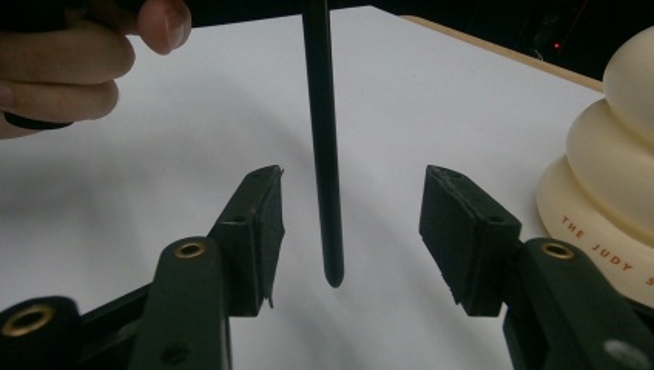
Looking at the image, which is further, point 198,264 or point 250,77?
point 250,77

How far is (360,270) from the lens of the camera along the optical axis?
0.506ft

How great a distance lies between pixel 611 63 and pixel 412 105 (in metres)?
0.15

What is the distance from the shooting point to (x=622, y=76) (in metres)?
0.13

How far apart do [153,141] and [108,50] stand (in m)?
0.10

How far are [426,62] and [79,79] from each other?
12.75 inches

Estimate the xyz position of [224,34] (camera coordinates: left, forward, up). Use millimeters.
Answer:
(120, 391, 176)

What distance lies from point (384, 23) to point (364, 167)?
332mm

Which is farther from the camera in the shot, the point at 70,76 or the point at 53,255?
the point at 53,255

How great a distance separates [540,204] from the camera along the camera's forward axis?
176mm

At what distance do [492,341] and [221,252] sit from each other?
0.387 feet

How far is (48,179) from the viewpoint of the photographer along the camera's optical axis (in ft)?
0.62

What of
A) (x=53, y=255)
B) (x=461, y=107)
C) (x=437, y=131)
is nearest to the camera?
(x=53, y=255)

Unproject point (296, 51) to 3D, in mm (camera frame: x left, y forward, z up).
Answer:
(32, 363, 144)

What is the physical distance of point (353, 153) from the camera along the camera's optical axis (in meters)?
0.23

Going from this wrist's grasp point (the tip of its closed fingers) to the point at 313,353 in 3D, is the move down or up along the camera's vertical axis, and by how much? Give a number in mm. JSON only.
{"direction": "down", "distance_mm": 57}

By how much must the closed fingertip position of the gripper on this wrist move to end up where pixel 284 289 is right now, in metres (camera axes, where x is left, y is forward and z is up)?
(0.027, 0.032, -0.039)

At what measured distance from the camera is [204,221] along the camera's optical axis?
172 mm

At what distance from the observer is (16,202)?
6.84 inches

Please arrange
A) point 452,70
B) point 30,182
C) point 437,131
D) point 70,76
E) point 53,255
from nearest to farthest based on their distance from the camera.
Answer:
point 70,76, point 53,255, point 30,182, point 437,131, point 452,70

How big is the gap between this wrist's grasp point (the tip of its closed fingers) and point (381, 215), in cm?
7.4

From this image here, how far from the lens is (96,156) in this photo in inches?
8.15

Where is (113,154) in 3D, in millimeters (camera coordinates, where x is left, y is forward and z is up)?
(134, 209, 19)

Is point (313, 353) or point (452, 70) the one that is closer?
point (313, 353)

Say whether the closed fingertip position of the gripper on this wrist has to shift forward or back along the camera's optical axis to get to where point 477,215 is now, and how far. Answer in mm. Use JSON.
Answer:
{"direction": "back", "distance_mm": 36}

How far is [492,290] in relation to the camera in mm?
77

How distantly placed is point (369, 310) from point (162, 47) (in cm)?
12.6
